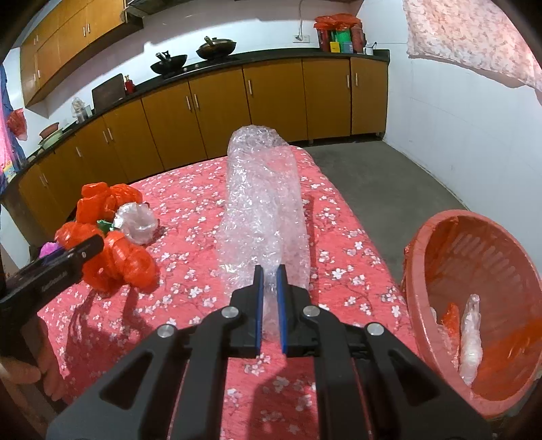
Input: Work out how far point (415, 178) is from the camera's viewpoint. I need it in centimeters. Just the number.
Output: 112.1
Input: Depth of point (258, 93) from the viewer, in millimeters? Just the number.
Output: 1245
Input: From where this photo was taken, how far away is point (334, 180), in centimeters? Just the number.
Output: 118.9
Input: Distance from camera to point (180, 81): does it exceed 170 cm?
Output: no
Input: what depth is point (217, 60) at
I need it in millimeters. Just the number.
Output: 1232
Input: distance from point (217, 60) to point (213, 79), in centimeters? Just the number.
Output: 31.9
